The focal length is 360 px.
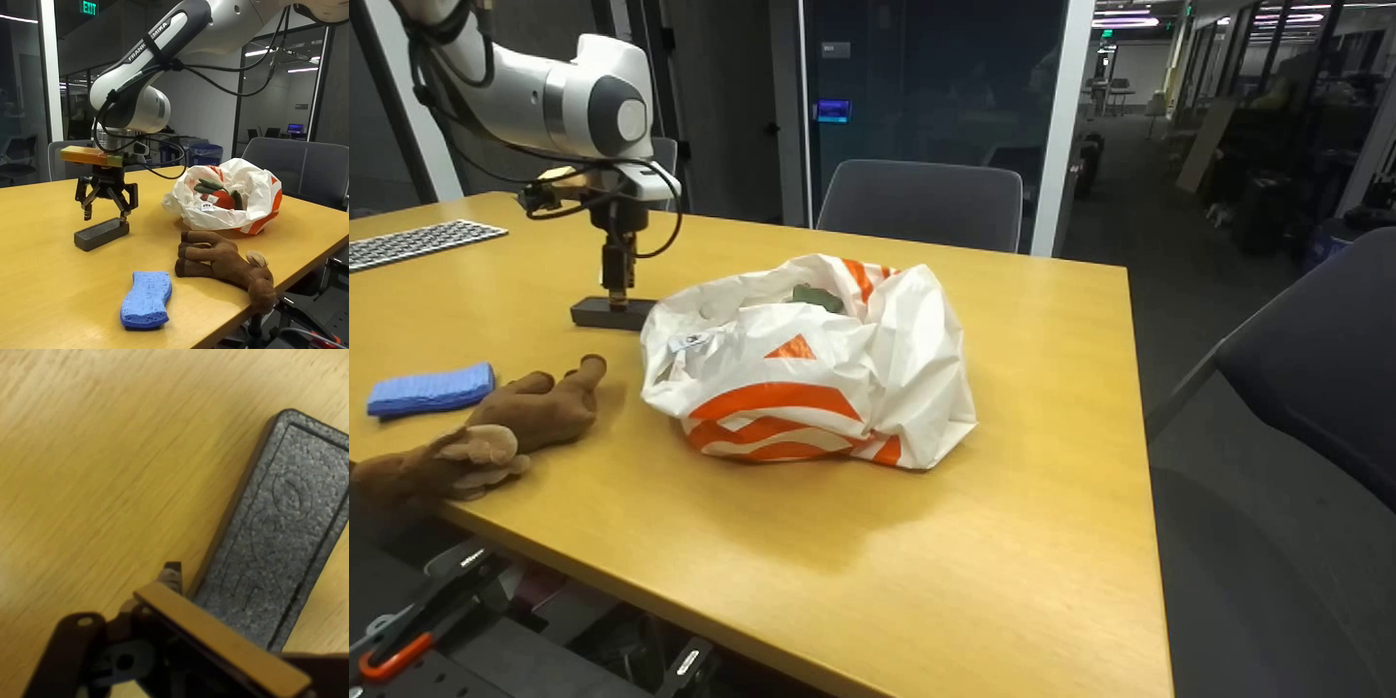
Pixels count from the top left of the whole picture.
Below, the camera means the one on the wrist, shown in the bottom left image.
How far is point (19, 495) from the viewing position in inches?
7.66

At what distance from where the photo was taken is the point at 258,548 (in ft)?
0.518

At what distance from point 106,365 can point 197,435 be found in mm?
56

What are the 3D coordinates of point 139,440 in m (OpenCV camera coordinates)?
(-0.018, -0.043, 0.186)

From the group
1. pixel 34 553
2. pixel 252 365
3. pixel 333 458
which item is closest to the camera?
pixel 333 458

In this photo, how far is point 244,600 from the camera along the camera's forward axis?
0.531 feet

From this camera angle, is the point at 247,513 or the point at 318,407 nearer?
the point at 247,513

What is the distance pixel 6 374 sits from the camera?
0.185m

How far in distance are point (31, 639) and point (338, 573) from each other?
0.576 ft

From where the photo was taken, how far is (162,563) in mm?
195

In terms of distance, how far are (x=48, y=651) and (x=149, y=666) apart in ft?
0.112

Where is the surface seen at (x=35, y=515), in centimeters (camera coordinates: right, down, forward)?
(-7.2, -0.4, 19.6)

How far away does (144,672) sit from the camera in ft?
0.380

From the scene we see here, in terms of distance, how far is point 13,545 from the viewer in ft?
0.653

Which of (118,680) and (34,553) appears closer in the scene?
(118,680)

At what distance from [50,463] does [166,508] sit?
6.4 centimetres

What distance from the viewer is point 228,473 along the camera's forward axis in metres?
0.186
